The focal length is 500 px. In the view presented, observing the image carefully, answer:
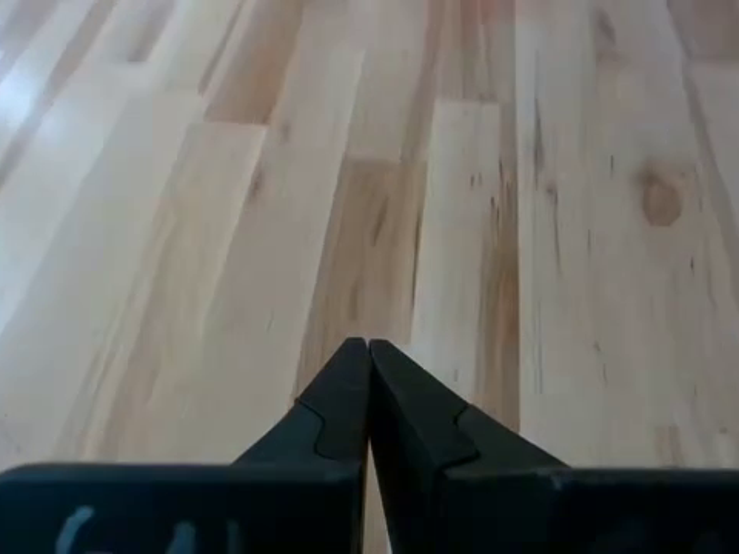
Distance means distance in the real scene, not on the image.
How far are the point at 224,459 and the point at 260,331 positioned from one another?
2.11 inches

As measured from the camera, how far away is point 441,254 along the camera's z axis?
23.0cm

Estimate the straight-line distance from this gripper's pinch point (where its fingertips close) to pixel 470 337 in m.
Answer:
0.11

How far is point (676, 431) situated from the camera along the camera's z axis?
191 millimetres

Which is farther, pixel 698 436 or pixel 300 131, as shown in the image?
pixel 300 131

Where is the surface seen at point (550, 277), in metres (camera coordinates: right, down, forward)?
(0.078, 0.000, 0.224)

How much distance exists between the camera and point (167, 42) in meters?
0.31

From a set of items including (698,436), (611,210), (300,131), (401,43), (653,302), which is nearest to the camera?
(698,436)

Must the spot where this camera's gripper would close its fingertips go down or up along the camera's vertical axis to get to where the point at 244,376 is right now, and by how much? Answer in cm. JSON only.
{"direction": "down", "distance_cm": 2.0}

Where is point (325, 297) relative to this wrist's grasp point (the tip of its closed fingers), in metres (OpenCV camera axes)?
(-0.020, -0.011, 0.109)

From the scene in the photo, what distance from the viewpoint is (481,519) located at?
0.167ft

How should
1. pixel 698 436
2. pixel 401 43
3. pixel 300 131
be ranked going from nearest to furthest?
pixel 698 436 < pixel 300 131 < pixel 401 43

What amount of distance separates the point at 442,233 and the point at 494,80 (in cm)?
11.0

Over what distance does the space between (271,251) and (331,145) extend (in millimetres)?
71

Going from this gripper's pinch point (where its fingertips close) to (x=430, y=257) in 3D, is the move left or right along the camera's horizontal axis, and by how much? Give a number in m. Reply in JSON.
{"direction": "right", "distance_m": 0.026}

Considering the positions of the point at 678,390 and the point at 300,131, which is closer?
the point at 678,390

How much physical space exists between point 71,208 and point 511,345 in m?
0.22

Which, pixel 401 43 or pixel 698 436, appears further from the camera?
pixel 401 43

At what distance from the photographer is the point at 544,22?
0.31 metres

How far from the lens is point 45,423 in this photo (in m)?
0.19

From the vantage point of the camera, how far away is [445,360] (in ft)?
0.67

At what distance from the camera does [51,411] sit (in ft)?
0.63

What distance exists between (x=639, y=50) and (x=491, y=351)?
0.21m

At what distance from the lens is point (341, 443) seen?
0.06 metres

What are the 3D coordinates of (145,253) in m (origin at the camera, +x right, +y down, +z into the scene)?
(-0.107, -0.011, 0.230)

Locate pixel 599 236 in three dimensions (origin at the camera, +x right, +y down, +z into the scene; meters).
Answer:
(0.104, -0.018, 0.235)

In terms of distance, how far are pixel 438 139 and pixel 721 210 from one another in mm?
135
